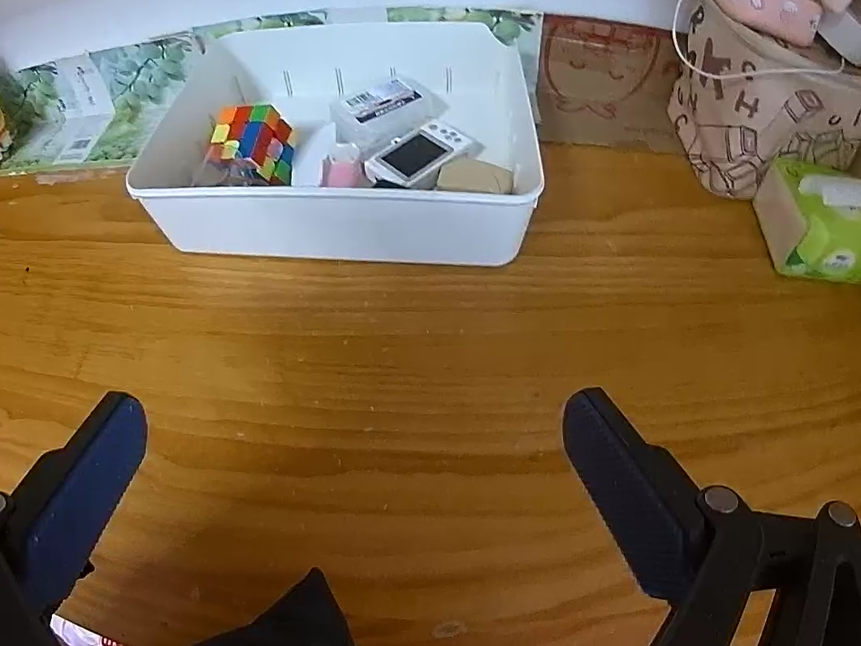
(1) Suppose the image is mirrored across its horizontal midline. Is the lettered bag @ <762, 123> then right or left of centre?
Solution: Right
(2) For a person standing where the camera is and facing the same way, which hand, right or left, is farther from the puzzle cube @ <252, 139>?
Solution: Right
